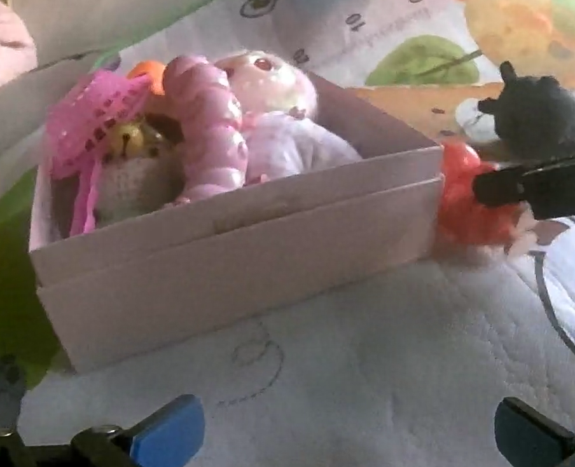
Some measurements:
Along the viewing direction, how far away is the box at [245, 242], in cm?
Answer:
The camera is 20.1 centimetres from the box at [245, 242].
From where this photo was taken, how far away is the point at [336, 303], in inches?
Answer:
The point at [336, 303] sits about 9.1 inches away.
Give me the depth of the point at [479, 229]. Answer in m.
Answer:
Estimated at 0.238 metres.
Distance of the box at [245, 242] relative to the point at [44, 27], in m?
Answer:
I get 1.306 metres.
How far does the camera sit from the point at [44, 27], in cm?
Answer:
About 114.1 centimetres.
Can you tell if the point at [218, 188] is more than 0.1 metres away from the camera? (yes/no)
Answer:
yes
